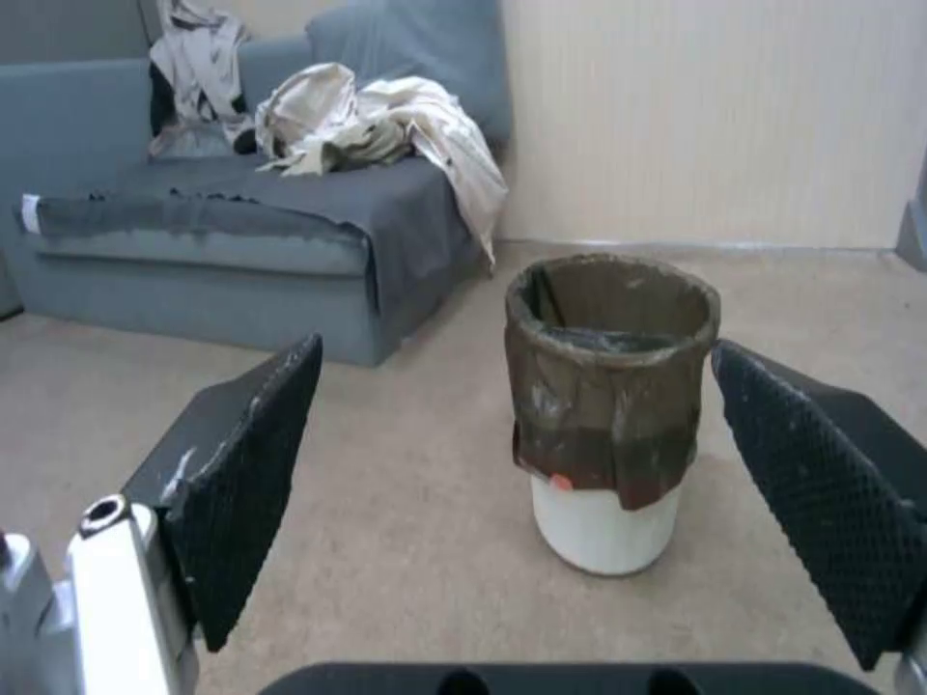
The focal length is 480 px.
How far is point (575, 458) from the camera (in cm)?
52.5
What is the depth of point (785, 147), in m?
1.297
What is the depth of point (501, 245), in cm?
159.6
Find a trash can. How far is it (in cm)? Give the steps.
Position in the image: (608, 406)
Opposite edges: (512, 399), (697, 428)
Size in the image = sqrt((697 - 512)**2 + (428 - 399)**2) = 187 px
Real size ~ 21.1 cm
Distance = focal length * real size / size in the image = 480 * 21.1 / 187 = 54.2 cm
